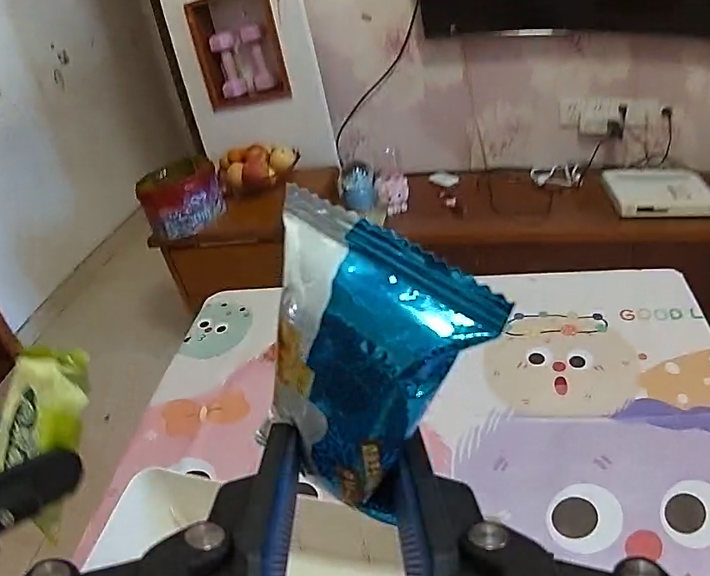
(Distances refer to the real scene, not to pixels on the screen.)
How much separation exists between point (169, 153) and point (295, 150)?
188.8cm

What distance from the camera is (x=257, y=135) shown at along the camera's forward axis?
158.3cm

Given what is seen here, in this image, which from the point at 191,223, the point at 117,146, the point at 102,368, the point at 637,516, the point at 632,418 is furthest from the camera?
the point at 117,146

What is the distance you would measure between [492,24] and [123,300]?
5.996 feet

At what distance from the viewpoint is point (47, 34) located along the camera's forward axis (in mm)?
1971

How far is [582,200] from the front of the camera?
1351mm

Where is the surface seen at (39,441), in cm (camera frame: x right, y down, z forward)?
(-10.8, 5.2, 14.5)

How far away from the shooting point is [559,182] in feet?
4.759

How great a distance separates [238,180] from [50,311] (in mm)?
1346

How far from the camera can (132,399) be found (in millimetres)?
1560

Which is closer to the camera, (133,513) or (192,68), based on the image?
(133,513)

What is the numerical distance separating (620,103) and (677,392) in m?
1.260

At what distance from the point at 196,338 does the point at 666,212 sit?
121.7cm

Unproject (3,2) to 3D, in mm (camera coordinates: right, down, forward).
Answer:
(-1606, -1347, 1665)

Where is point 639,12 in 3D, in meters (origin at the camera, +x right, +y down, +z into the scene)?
(0.818, -0.798, 1.141)

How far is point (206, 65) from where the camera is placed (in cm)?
148.1

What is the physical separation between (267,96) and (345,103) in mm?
252

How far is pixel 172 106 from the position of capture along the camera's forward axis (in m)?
3.026

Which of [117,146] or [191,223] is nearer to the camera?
[191,223]

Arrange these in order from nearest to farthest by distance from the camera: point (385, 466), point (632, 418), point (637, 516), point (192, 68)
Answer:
point (385, 466) < point (637, 516) < point (632, 418) < point (192, 68)

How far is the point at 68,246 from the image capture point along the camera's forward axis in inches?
89.00

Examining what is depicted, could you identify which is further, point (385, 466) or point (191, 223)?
point (191, 223)

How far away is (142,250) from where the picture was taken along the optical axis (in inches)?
97.20
